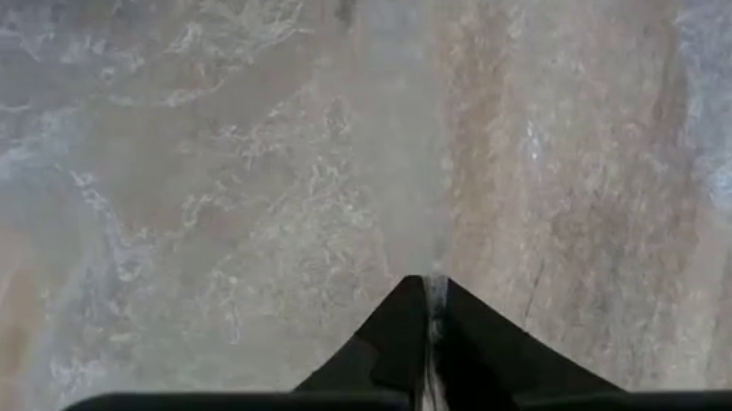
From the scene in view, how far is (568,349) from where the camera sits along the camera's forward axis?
0.17 m

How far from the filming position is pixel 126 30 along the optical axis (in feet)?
0.58

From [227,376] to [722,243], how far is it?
0.647 ft

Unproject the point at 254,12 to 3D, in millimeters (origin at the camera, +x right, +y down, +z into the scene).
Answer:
(-43, -75, 181)

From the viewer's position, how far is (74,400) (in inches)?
6.10

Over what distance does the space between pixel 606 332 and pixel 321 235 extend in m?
0.11

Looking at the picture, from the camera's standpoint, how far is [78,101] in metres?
0.17

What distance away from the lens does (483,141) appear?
0.18 meters

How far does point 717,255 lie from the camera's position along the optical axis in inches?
6.89

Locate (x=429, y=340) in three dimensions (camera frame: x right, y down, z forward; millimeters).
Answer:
(12, 26, 87)

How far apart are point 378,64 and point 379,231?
2.58 inches

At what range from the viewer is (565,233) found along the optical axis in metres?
0.17

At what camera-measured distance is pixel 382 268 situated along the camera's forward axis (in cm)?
16.8

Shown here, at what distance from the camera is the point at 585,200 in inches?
6.94

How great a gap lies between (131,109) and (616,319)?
0.650ft

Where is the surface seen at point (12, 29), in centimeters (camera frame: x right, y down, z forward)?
(-12.8, -6.4, 17.3)

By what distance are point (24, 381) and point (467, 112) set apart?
0.594 ft
